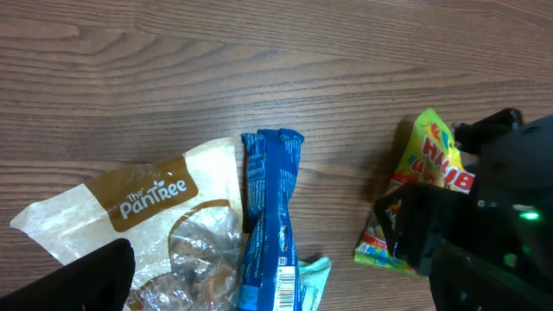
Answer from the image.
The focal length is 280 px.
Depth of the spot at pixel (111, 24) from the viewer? The spot at pixel (111, 24) sits about 26 cm away.
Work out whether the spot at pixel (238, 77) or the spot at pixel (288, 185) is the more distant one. The spot at pixel (238, 77) lies farther out.
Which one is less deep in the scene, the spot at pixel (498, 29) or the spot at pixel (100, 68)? That's the spot at pixel (100, 68).
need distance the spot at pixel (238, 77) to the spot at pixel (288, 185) ~12 cm
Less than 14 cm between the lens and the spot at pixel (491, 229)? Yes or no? No.
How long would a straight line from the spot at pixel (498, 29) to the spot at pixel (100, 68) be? Just about 49 cm.
